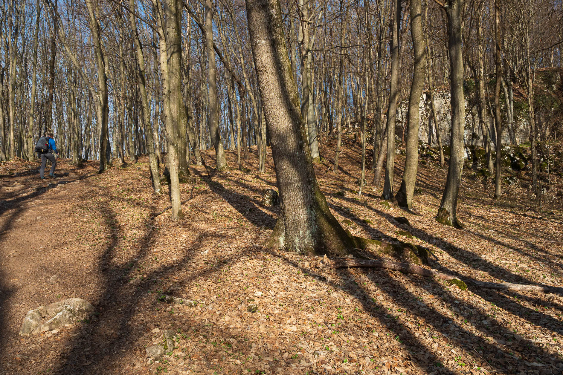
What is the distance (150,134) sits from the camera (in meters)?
9.55

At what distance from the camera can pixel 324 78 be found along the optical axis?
88.2ft

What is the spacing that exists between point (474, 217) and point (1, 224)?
1442cm

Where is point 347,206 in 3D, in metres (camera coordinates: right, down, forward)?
(2.15, 0.62, 9.88)

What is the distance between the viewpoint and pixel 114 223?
785 centimetres

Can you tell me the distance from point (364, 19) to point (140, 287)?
14.9 meters

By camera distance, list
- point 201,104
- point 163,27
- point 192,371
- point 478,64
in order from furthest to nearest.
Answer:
1. point 201,104
2. point 478,64
3. point 163,27
4. point 192,371

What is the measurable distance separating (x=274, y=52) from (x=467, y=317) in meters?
5.21

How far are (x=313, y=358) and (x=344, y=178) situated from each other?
13887mm

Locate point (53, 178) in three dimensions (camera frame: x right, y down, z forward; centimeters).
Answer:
(-995, -38, 1327)

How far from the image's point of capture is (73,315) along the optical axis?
3.98 metres

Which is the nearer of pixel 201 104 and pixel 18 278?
pixel 18 278

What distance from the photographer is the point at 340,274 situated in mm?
5368

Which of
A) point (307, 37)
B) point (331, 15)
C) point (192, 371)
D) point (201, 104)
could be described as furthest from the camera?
point (201, 104)

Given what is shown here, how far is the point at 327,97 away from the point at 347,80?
3.44 m

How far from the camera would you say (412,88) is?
995 cm

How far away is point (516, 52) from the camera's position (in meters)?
21.4

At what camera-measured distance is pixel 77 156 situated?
17837 millimetres

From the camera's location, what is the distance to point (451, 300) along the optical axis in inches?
193

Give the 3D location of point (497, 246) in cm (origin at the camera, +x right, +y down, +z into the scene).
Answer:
(561, 155, 796)

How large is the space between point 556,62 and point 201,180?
3917cm

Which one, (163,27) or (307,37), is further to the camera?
(307,37)

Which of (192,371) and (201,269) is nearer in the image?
(192,371)
